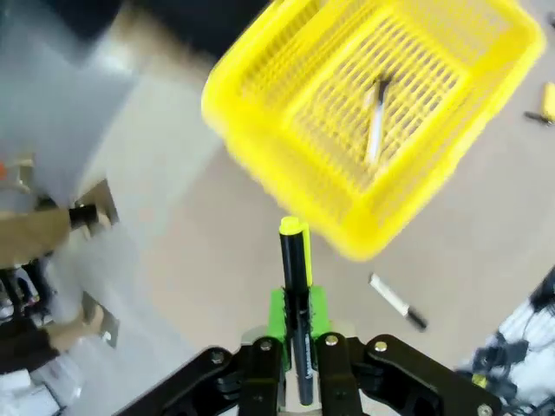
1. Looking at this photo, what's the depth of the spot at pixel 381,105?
approximately 45.0 cm
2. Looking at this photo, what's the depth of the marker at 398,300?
approximately 48.1 cm
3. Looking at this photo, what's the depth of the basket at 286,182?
approximately 33.1 cm
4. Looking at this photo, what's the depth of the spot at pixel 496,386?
approximately 53.4 cm
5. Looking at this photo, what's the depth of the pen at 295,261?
approximately 13.1 cm
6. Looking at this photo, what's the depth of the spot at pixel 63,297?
approximately 200.2 cm
